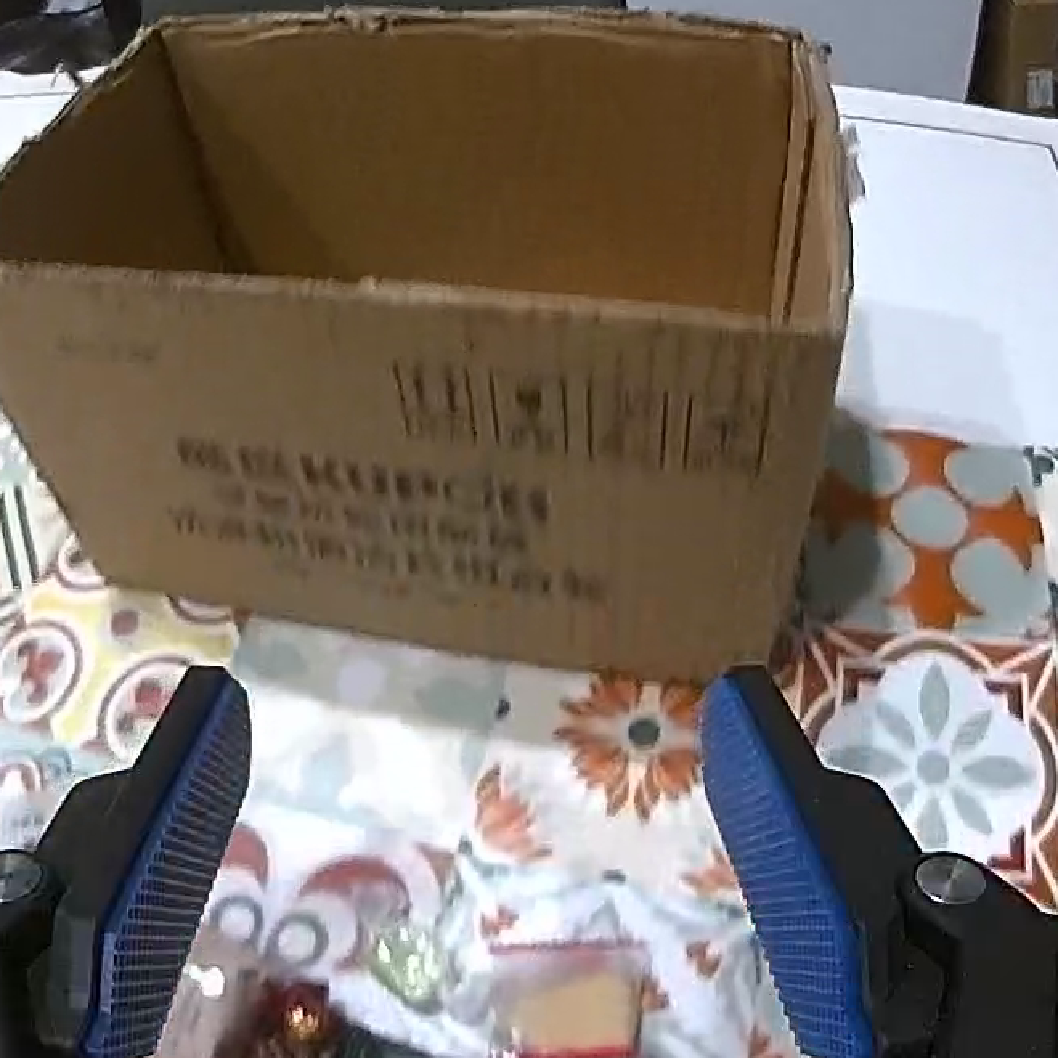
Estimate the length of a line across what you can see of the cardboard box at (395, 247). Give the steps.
Real size ~ 20.0 cm
Edges: (349, 628), (424, 13)
Size in pixels = sqrt((424 - 349)**2 + (628 - 13)**2) = 620 px
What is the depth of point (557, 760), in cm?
28.3
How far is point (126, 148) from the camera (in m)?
0.321
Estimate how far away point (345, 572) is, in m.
0.286
